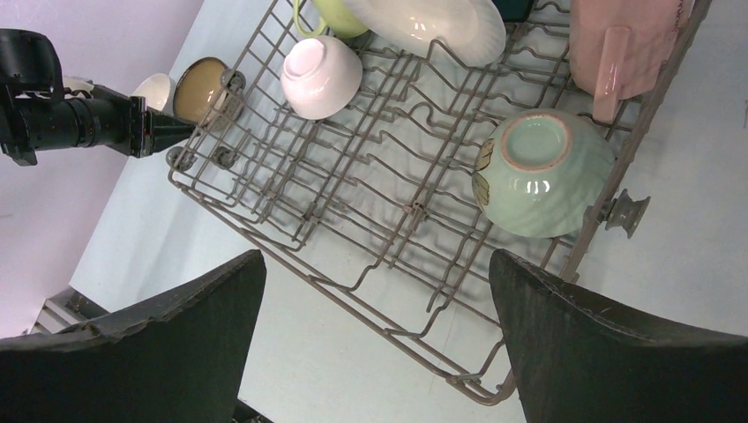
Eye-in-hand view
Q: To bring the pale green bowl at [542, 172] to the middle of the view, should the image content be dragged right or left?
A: Left.
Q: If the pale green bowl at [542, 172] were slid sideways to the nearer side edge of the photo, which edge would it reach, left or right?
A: Right.
